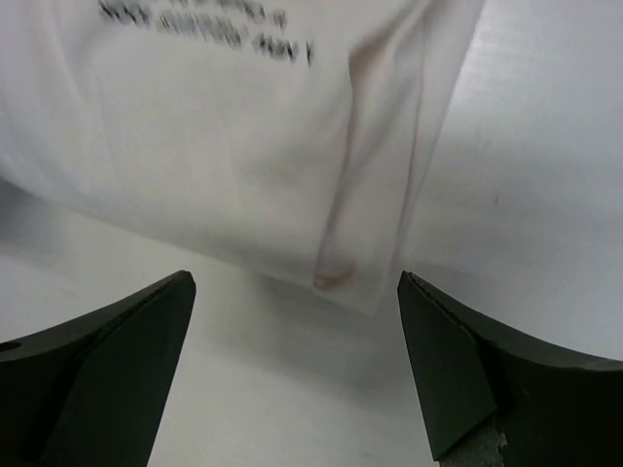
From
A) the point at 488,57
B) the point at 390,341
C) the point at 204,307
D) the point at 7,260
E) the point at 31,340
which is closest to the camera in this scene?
the point at 31,340

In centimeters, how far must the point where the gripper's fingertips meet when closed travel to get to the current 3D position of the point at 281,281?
4.3

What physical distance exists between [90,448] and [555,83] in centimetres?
18.2

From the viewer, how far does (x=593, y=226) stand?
5.94 inches

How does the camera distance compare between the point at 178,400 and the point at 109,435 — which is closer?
the point at 109,435

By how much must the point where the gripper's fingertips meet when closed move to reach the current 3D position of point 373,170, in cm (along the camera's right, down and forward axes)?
(3.2, -4.6, 1.2)

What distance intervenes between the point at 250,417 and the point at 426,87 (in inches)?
7.83

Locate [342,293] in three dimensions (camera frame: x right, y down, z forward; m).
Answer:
(0.014, 0.025, 0.180)

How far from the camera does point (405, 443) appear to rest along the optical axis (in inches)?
8.01

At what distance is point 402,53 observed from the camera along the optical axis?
5.67 inches

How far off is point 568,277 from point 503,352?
110 mm

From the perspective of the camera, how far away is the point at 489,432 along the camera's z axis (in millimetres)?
76

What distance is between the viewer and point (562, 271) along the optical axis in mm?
159

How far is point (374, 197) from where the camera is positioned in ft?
0.539

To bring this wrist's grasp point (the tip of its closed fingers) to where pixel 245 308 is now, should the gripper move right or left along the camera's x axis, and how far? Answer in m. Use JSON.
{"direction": "left", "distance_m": 0.028}

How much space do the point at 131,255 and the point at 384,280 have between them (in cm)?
13.6

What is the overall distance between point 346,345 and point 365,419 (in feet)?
0.153

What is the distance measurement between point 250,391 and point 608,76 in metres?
0.219

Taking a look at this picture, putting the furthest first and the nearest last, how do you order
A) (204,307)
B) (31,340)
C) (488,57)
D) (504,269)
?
1. (204,307)
2. (504,269)
3. (488,57)
4. (31,340)

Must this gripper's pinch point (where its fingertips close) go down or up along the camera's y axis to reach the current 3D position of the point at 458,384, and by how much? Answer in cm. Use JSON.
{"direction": "down", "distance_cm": 1.9}

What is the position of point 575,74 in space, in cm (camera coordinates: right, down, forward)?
(9.6, -6.0, 13.7)

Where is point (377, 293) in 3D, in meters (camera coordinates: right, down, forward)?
(0.031, 0.025, 0.180)

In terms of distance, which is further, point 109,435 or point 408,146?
point 408,146

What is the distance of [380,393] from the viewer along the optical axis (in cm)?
19.8

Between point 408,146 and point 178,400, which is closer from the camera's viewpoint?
point 408,146

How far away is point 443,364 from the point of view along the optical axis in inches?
4.00

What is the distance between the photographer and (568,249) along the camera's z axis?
156 millimetres
